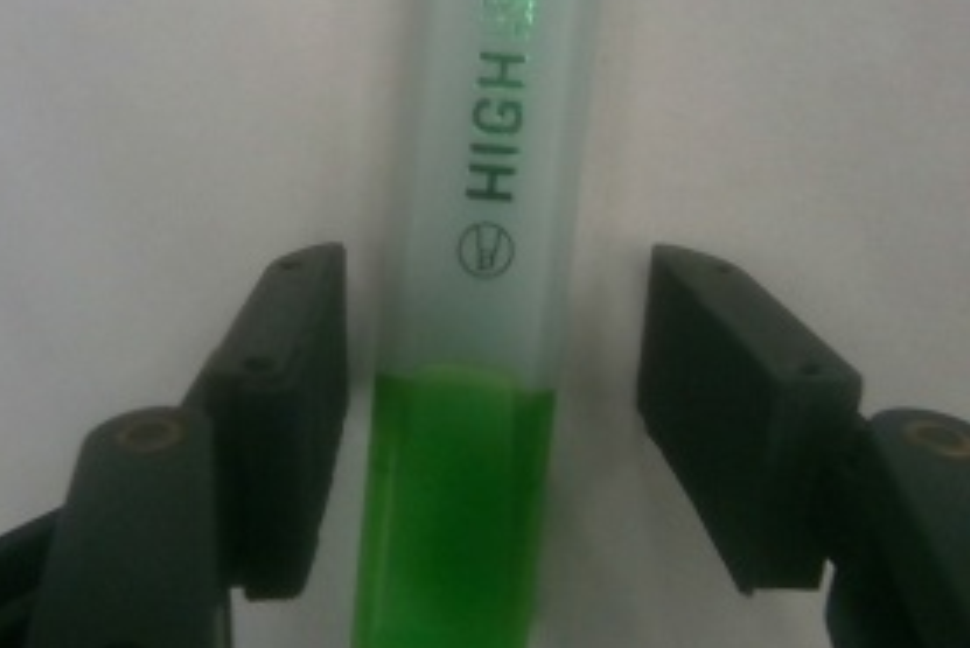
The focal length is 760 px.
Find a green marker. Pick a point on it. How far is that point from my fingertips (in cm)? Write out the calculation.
Where the fingertips would meet: pixel (486, 293), depth ≈ 11.2 cm
Green marker: pixel (474, 309), depth ≈ 9.6 cm
Forward = object depth - fingertip depth = 9.6 - 11.2 = -1.6 cm
Right of the fingertips ≈ -0.3 cm
Down from the fingertips ≈ 0.1 cm
Total distance = √(forward² + right² + down²) = √((-1.6)² + (-0.3)² + 0.1²) = 1.6 cm
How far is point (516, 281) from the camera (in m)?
0.097
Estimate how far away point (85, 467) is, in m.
0.061
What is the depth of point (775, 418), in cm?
6.7
